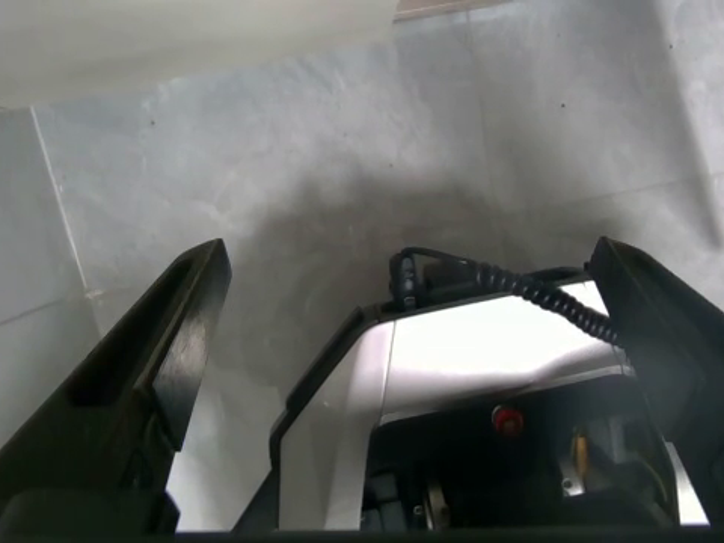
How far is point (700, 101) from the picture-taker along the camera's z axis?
0.66 meters

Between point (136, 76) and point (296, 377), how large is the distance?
16.78 inches

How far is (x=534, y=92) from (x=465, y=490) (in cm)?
50.4

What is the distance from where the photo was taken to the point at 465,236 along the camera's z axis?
68.1 centimetres

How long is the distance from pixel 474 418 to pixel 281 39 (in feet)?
1.29

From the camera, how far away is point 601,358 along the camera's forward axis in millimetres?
452

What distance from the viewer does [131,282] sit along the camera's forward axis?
67.5cm

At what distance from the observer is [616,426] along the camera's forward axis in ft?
1.54

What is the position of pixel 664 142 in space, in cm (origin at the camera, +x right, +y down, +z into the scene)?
(41.8, -17.9, 66.9)

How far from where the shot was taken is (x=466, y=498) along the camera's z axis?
1.512 feet

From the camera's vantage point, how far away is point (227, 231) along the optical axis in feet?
2.19

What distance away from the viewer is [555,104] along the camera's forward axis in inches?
25.86

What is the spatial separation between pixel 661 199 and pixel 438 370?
46.3 centimetres

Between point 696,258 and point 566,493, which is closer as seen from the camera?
point 566,493

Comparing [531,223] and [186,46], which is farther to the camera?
[531,223]

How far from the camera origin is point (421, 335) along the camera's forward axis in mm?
440

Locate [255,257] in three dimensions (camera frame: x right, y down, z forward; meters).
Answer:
(-0.145, -0.020, 0.675)

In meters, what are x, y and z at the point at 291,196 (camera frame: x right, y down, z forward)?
(-0.094, -0.100, 0.663)

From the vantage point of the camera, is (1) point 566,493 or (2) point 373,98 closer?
(1) point 566,493

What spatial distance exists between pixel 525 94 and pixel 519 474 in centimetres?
47.5

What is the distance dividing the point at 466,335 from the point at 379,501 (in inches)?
7.35
